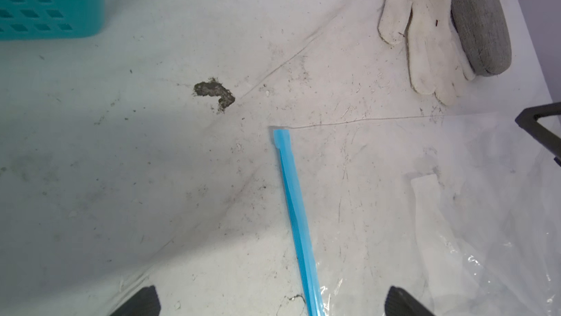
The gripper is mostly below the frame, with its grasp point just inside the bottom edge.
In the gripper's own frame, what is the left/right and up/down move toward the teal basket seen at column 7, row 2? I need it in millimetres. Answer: Left: 128 mm and up: 105 mm.
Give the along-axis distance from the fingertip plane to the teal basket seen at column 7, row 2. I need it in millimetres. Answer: Approx. 74 mm.
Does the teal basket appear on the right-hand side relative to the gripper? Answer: no
